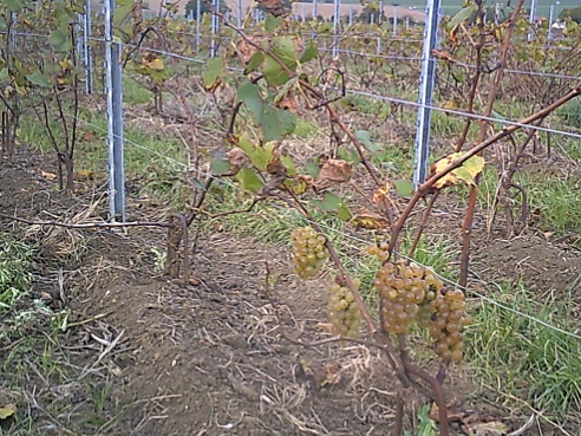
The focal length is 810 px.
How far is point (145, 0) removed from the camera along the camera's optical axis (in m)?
3.79

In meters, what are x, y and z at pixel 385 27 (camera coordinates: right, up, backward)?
(1.15, 2.30, -9.84)

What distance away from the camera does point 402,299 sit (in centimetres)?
158

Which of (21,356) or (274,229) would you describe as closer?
(21,356)

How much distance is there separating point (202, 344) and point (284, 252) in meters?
1.01

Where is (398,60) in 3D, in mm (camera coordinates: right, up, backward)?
(1098, 1594, -8239)

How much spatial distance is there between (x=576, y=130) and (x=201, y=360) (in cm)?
471

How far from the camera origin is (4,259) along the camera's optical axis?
3.02m

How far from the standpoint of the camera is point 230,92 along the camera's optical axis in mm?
6334

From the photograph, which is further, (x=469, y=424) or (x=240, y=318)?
(x=240, y=318)

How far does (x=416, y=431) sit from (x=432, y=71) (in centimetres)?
225

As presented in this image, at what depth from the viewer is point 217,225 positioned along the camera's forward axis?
3.70 metres

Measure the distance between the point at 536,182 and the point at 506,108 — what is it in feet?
7.71

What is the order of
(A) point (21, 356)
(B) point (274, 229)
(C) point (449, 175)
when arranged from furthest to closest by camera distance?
(B) point (274, 229)
(A) point (21, 356)
(C) point (449, 175)

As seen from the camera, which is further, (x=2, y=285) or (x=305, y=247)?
(x=2, y=285)

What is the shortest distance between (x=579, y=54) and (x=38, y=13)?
199 inches

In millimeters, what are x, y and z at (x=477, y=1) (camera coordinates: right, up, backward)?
(480, 554, -2084)

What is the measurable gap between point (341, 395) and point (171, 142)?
3407mm

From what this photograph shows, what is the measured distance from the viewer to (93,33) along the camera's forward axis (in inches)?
346

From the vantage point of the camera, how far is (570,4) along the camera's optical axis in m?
14.0

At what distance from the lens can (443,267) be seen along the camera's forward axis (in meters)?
3.06

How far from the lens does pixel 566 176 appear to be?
4552 millimetres

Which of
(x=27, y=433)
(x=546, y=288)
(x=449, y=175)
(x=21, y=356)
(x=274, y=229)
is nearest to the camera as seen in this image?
(x=449, y=175)
